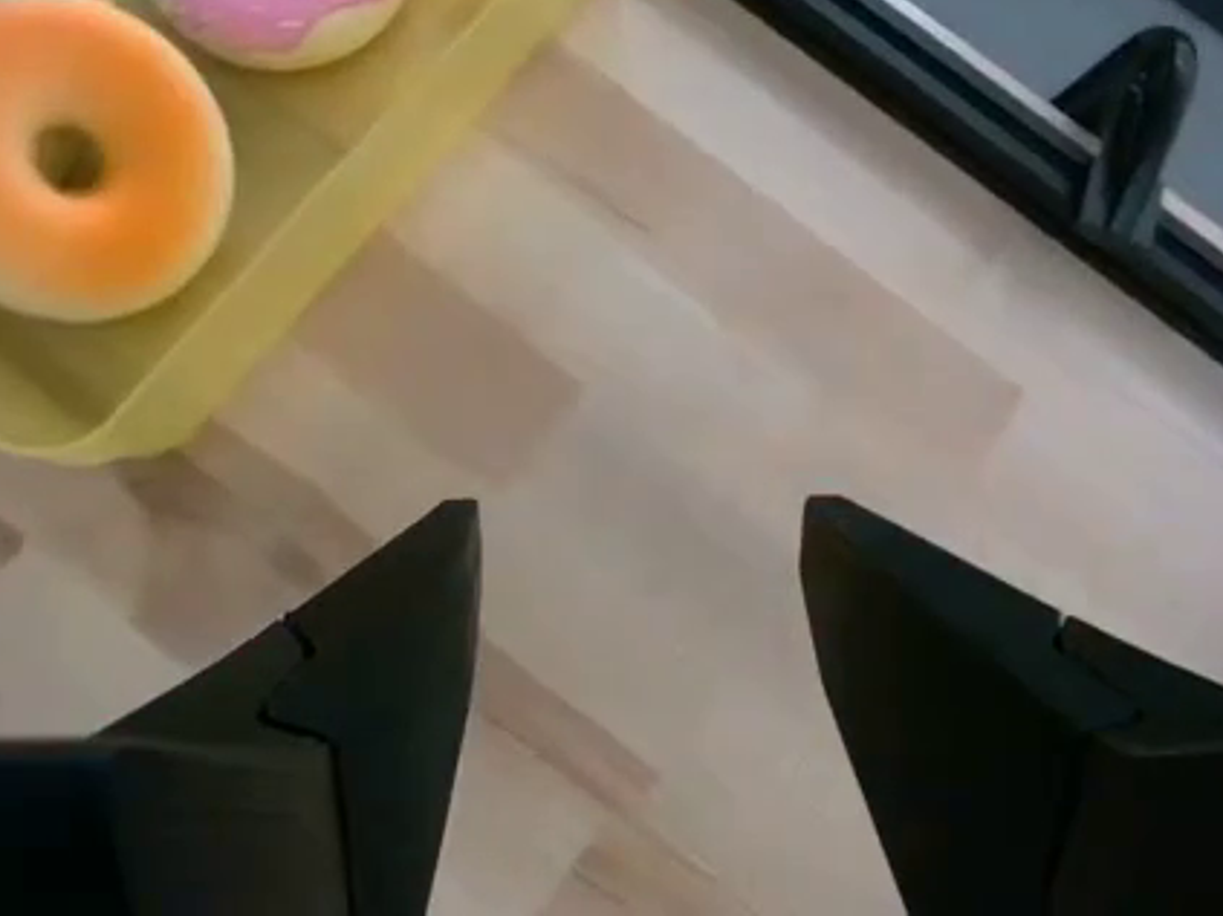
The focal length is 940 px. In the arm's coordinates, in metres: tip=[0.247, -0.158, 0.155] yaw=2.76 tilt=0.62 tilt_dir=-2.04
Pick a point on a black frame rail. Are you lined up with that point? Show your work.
Black frame rail: pixel (1082, 189)
Where the gripper would land, going straight down: (577, 602)
Offset right in the image ≈ 0.163 m
Offset up in the image ≈ 0.131 m
Image right, in the arm's axes = (cos(yaw), sin(yaw)) = (cos(2.76), sin(2.76)) = (-0.928, 0.372)
Image up, in the arm's axes = (-sin(yaw), cos(yaw)) = (-0.372, -0.928)
Move = offset right × image right + offset up × image up = 0.163 × (-0.928, 0.372) + 0.131 × (-0.372, -0.928) = (-0.200, -0.061) m
Goal = tip + move = (0.247, -0.158) + (-0.200, -0.061) = (0.047, -0.219) m
Distance to move = √((-0.200)² + (-0.061)²) = 0.209 m
Lined up (within 0.02 m)? 0.209 ≥ 0.02, so no
